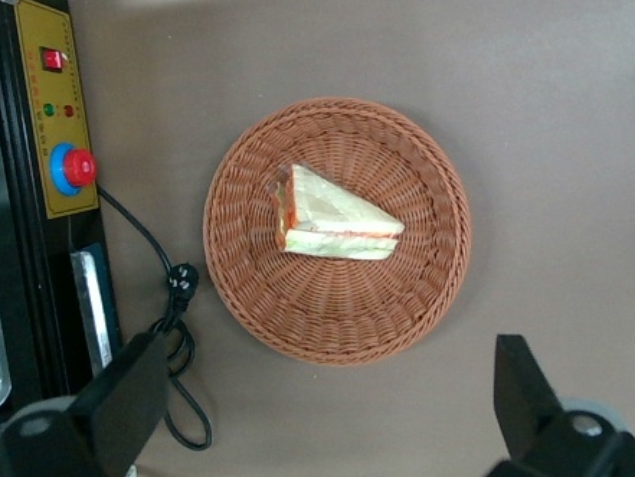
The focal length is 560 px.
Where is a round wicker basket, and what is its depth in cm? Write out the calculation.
Location: (244, 287)
Endpoints: (203, 232), (470, 232)
Apparent size = 470 - 203 = 267 px
True size ≈ 29.0 cm
Distance = focal length × true size / apparent size = 560 × 29.0 / 267 = 60.8 cm
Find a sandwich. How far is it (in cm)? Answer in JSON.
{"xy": [334, 218], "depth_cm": 55.4}
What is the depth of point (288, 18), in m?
0.65
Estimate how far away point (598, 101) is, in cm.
63.7
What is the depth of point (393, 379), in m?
0.67
